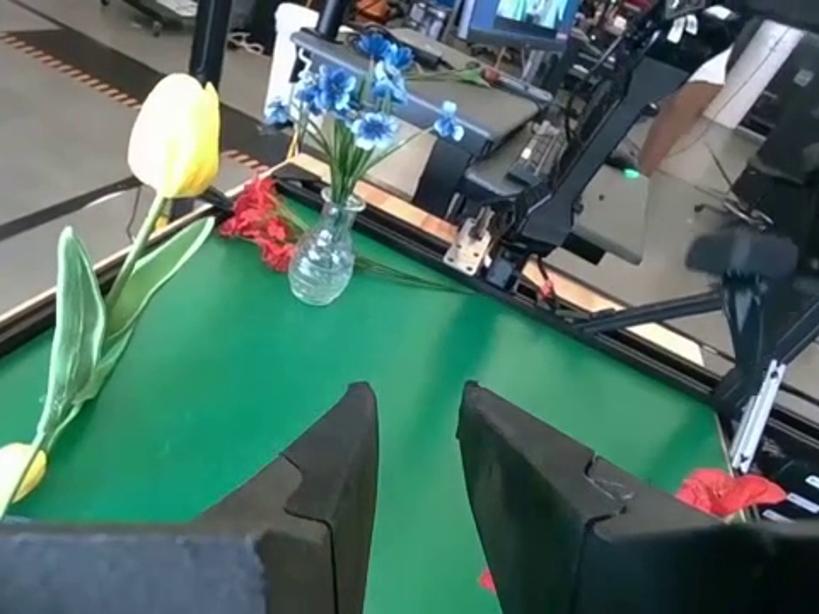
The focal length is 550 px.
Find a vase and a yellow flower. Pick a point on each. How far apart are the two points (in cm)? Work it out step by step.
Vase: pixel (323, 261), depth ≈ 63.4 cm
Yellow flower: pixel (174, 130), depth ≈ 20.3 cm
Difference across the image ≈ 2.0 cm
Depth difference = 63.4 − 20.3 = 43.1 cm
Straight-line distance = √(difference across the image² + depth difference²) = √(2.0² + 43.1²) = 43.1 cm
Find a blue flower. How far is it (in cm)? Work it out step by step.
Pixel: (376, 127)
Opposite edges: (354, 131), (396, 131)
Span in pixels = 396 − 354 = 42 px
Actual span ≈ 3.3 cm
Depth = focal length × actual span / span in pixels = 550 × 3.3 / 42 = 43.2 cm
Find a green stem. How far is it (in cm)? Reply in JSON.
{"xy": [137, 249], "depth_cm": 22.3}
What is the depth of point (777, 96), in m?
4.759
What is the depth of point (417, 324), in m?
0.702
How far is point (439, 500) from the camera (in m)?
0.501
